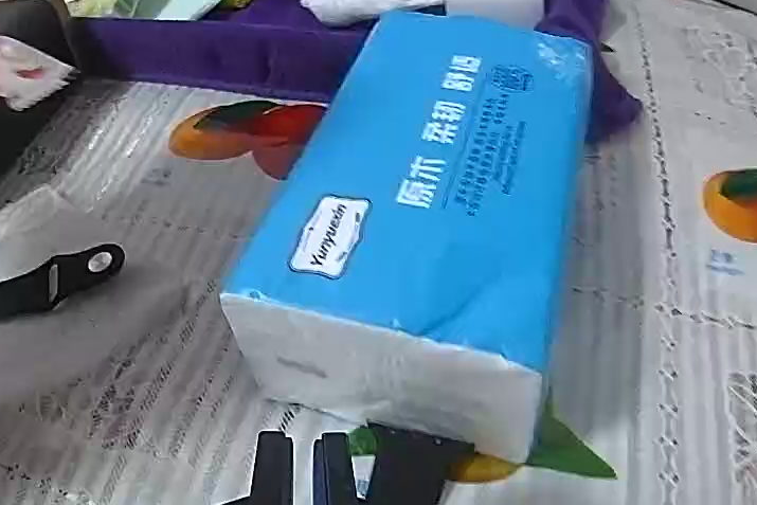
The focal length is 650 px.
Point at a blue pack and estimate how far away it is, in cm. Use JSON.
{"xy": [396, 284], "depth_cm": 16.3}
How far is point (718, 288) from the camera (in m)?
0.211
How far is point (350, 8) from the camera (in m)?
0.332
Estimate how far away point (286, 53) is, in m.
0.295
